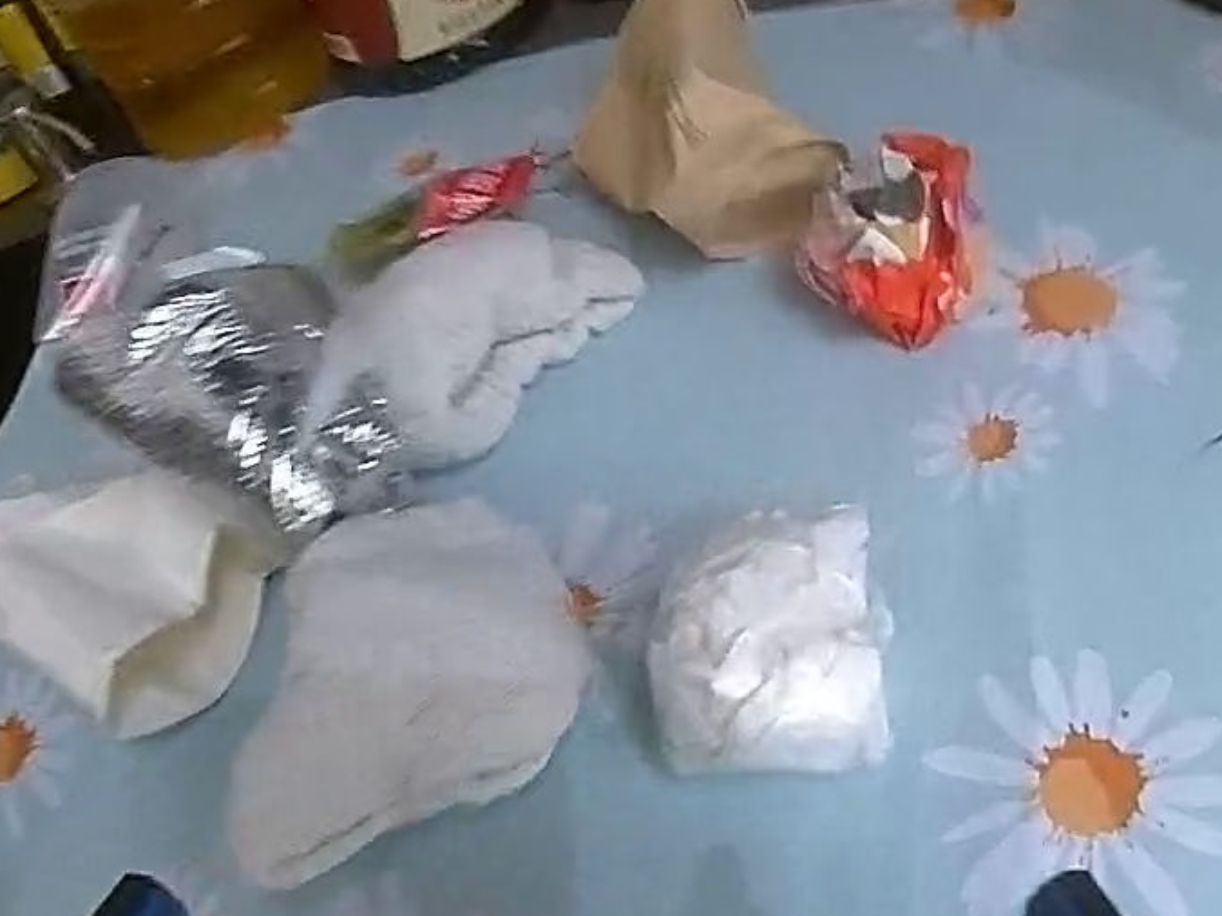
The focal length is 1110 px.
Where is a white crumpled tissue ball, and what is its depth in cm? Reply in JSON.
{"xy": [766, 641], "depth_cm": 21.2}
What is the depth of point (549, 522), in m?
0.289
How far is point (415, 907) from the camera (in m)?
0.246
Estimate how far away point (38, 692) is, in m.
0.322
